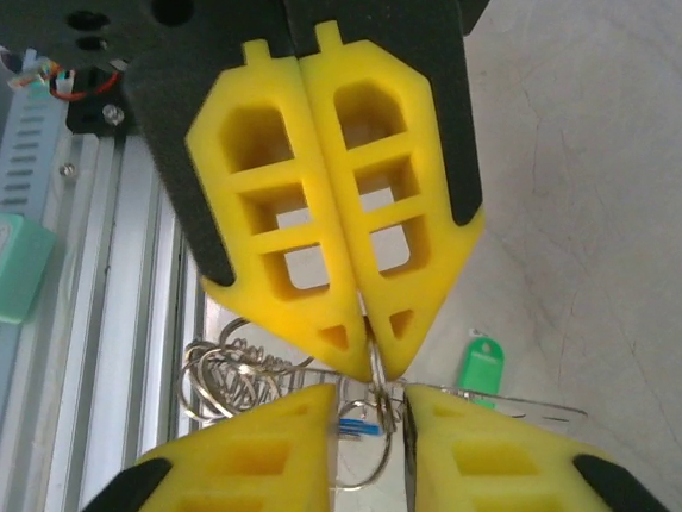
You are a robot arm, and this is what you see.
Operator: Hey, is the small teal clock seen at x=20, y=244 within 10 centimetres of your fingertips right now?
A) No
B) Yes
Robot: A)
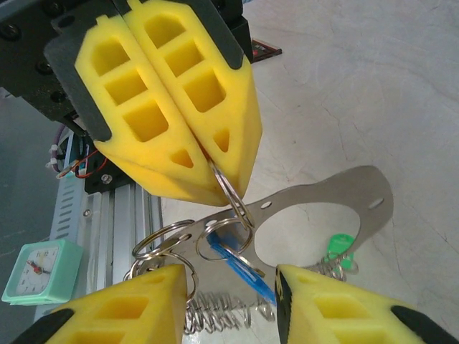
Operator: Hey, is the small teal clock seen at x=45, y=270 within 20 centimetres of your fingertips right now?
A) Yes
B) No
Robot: B)
